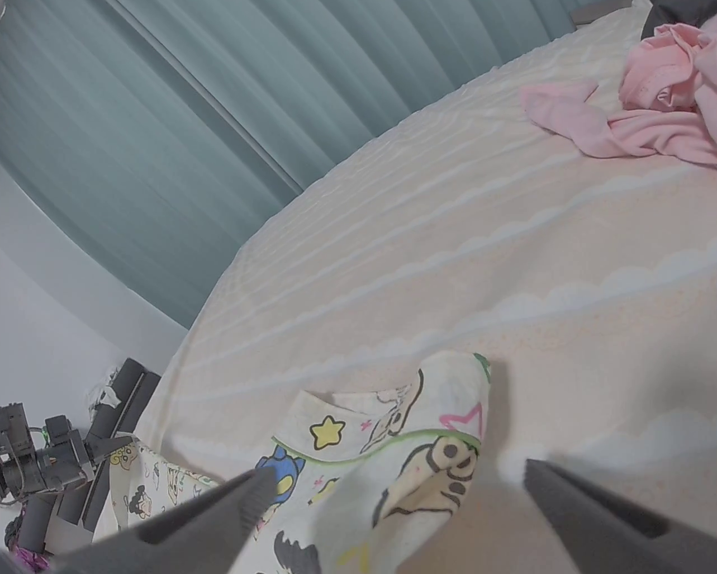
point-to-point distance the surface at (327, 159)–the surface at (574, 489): 1.32m.
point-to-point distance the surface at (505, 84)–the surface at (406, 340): 0.56m.
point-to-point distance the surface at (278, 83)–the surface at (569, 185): 1.22m.
